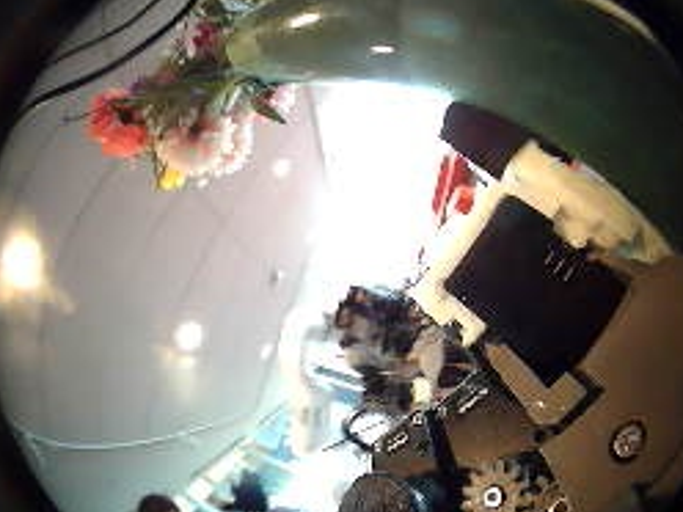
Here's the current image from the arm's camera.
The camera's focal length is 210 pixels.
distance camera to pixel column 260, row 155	2.30 meters
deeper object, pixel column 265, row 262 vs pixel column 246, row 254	pixel column 265, row 262
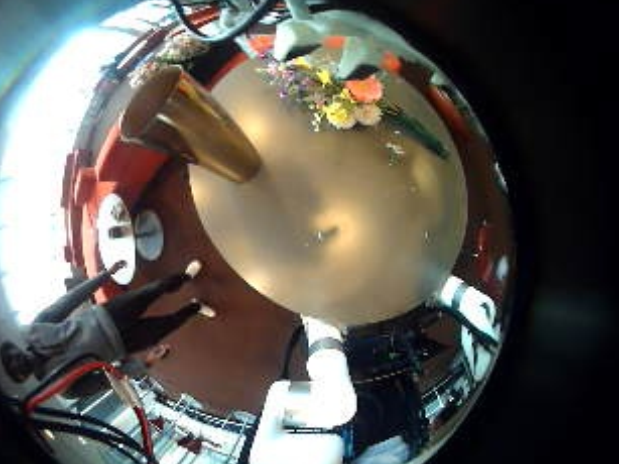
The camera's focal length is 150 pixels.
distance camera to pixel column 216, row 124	0.15 meters
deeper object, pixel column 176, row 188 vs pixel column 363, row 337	pixel column 176, row 188
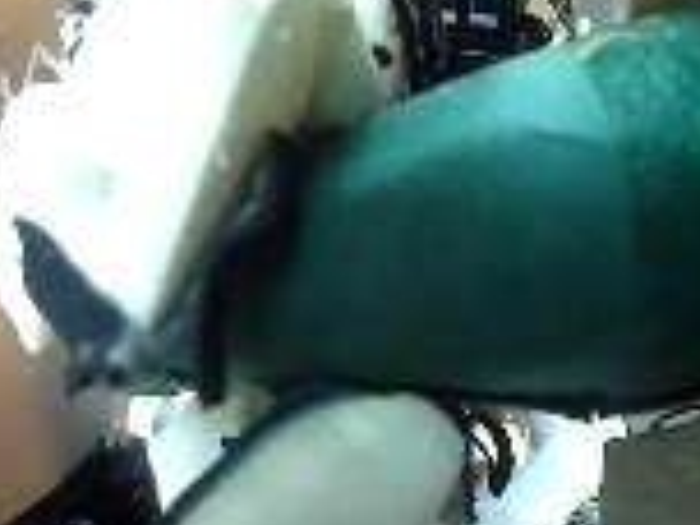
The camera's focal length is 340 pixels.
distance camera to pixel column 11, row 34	0.24 meters
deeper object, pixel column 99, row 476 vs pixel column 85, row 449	pixel column 99, row 476
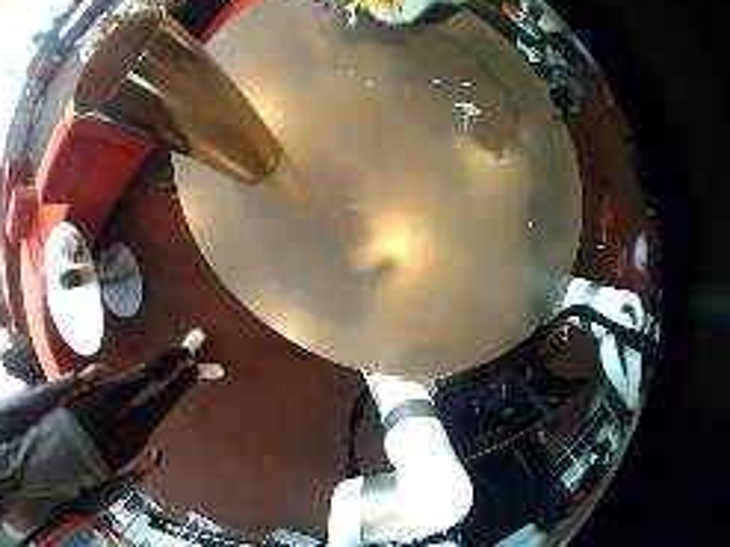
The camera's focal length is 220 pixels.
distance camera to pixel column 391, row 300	0.37 meters
